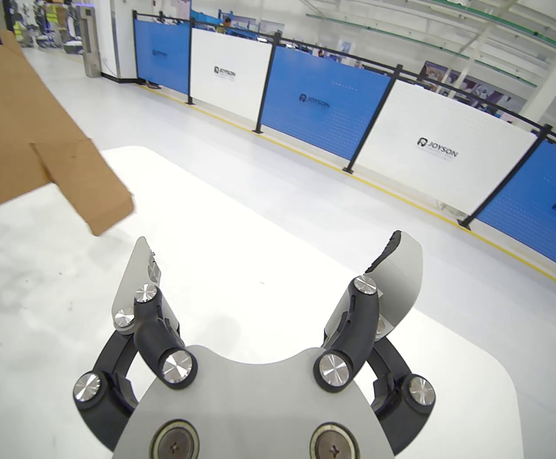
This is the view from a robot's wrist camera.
In this image, pixel (194, 38) is behind pixel (475, 238) by roughly 0.43 m.
Looking through the camera, pixel (408, 140) is about 2.27 m away.
Of pixel (400, 131) and pixel (138, 303), the lower depth value goes to pixel (138, 303).
Of the two, pixel (127, 133) and pixel (151, 15), the one nearest the camera is pixel (127, 133).
The real-world distance between pixel (151, 15) and pixel (475, 238) is approximately 5.15 m.
The straight-line distance between pixel (127, 133) and pixel (194, 38) is 1.85 m.
The real-world distance between pixel (400, 131) and pixel (138, 303) is approximately 2.78 m.
